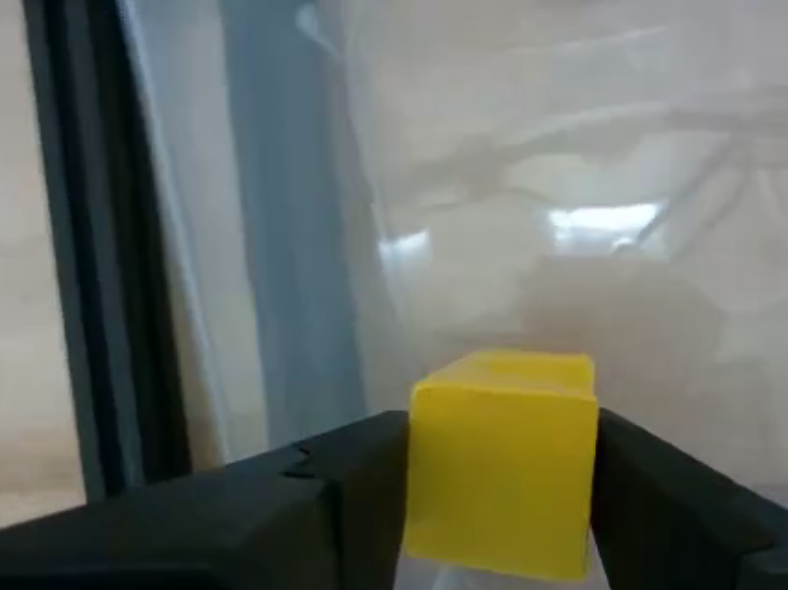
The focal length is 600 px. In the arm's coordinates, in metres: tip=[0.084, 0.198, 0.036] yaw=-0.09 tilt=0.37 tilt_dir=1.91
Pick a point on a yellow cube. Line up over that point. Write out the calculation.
Yellow cube: pixel (505, 450)
Spot straight below the gripper: (494, 439)
Gap right in the picture ≈ 0.003 m
Gap up in the picture ≈ 0.001 m
Picture right, in the arm's axes = (cos(yaw), sin(yaw)) = (cos(-0.09), sin(-0.09)) = (0.996, -0.090)
Picture up, in the arm's axes = (-sin(yaw), cos(yaw)) = (0.090, 0.996)
Move = gap right × picture right + gap up × picture up = 0.003 × (0.996, -0.090) + 0.001 × (0.090, 0.996) = (0.003, 0.001) m
Goal = tip + move = (0.084, 0.198) + (0.003, 0.001) = (0.087, 0.199) m
Length of the move = √(0.003² + 0.001²) = 0.003 m
Already lined up (within 0.02 m)? 0.003 < 0.02, so yes
